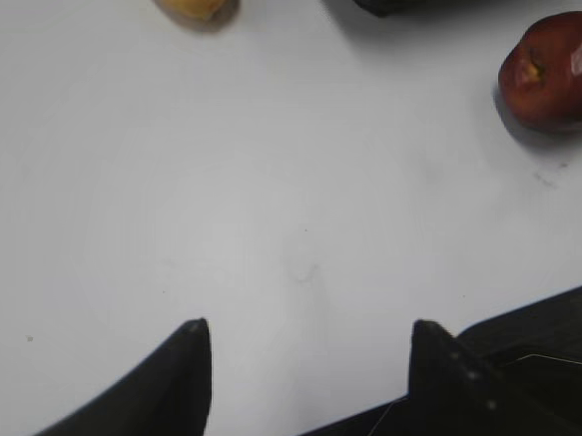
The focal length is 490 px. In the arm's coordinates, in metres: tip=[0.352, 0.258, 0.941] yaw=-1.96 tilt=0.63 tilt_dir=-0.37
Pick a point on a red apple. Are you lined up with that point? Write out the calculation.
Red apple: pixel (562, 68)
Where the gripper would land if it went straight down: (307, 353)
Error right in the image ≈ 0.142 m
Error up in the image ≈ 0.157 m
Image right, in the arm's axes = (cos(yaw), sin(yaw)) = (cos(-1.96), sin(-1.96)) = (-0.379, -0.925)
Image up, in the arm's axes = (-sin(yaw), cos(yaw)) = (0.925, -0.379)
Move = error right × image right + error up × image up = 0.142 × (-0.379, -0.925) + 0.157 × (0.925, -0.379) = (0.091, -0.191) m
Goal = tip + move = (0.352, 0.258) + (0.091, -0.191) = (0.443, 0.067) m
Distance to move = √(0.091² + (-0.191)²) = 0.212 m
Lined up (within 0.02 m)? 0.212 ≥ 0.02, so no
